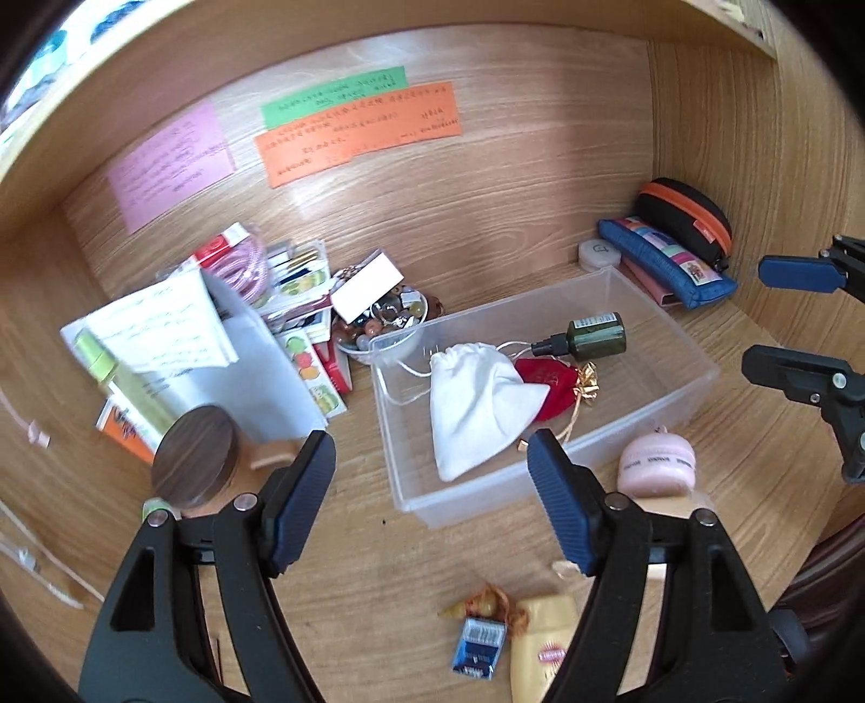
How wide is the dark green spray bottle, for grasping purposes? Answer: 40mm
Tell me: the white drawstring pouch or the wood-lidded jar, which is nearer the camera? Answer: the wood-lidded jar
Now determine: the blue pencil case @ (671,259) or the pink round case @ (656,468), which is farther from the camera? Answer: the blue pencil case
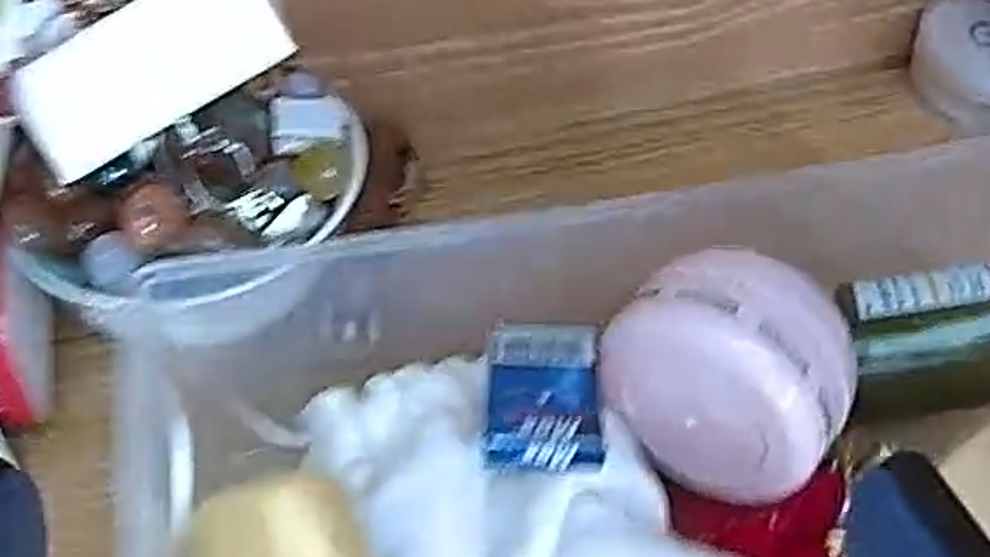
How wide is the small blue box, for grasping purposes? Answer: 26mm
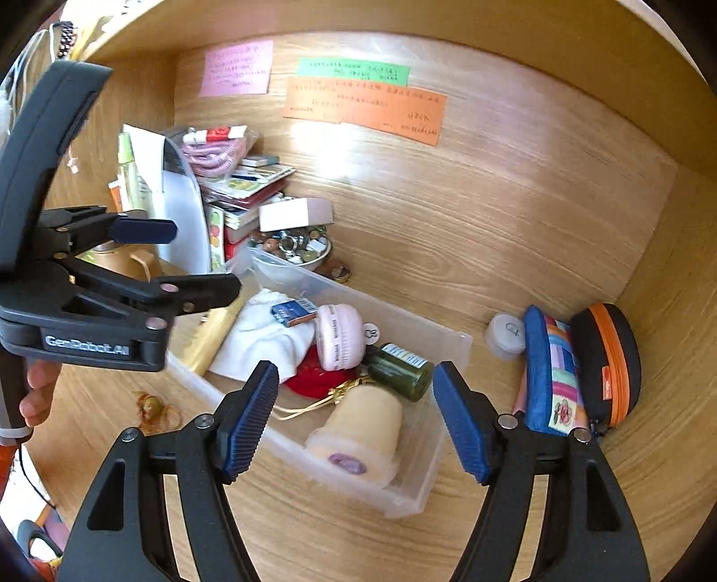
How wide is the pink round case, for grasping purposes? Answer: 42mm
